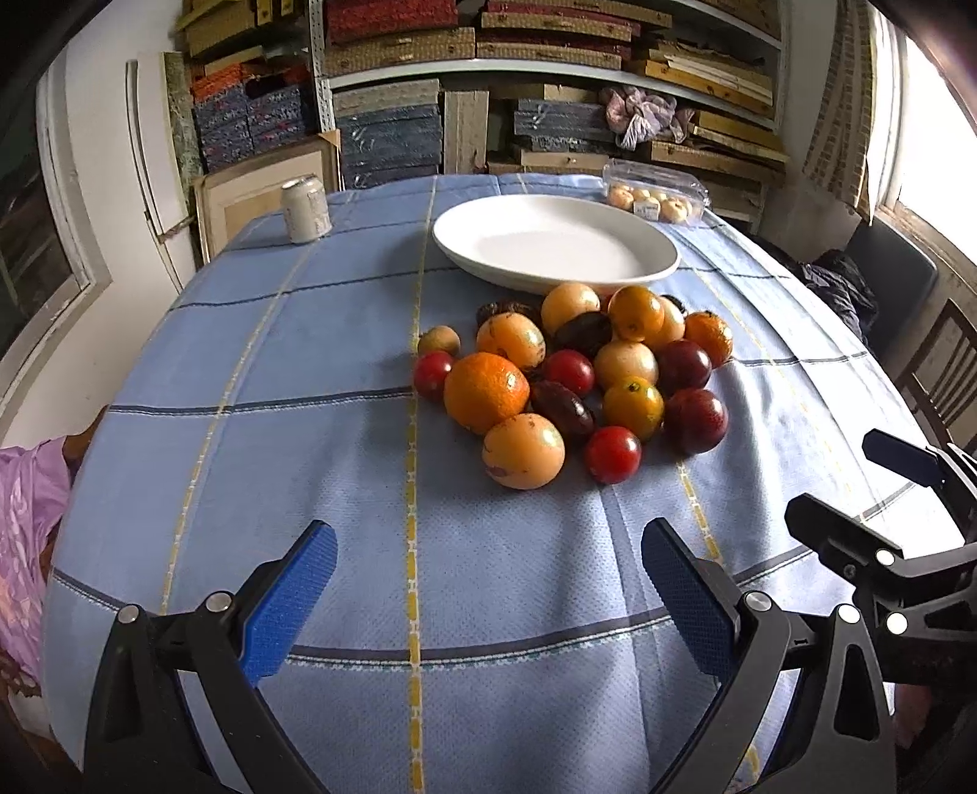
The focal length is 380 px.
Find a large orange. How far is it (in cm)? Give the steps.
Location: (486, 389)
Endpoints: (447, 412), (518, 368)
Apparent span = sqrt((518 - 447)**2 + (412 - 368)**2) = 84 px
Physical span ~ 4.4 cm
Depth = focal length * physical span / apparent span = 380 * 4.4 / 84 = 19.9 cm
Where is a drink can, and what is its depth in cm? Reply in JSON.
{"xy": [303, 196], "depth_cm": 38.7}
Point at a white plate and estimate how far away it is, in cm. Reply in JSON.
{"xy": [530, 244], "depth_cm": 38.9}
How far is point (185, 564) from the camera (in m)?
0.16
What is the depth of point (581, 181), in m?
0.60
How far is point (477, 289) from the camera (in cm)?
32.9
